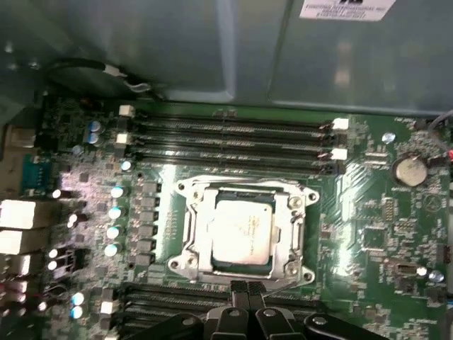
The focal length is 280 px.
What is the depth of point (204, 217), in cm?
19.6
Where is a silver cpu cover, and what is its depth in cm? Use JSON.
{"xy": [245, 222], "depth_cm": 19.3}
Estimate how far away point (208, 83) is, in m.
0.187
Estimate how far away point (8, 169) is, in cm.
18.7
